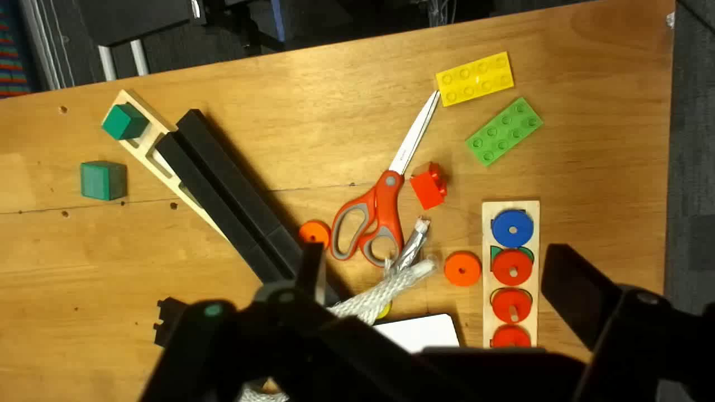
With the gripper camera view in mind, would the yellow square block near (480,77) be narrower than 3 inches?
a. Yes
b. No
a. Yes

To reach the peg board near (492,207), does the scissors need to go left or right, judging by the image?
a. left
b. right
b. right

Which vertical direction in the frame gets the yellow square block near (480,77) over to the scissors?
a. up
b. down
b. down

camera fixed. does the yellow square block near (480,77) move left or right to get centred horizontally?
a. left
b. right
a. left

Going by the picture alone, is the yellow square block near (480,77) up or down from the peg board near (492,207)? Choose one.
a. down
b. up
b. up

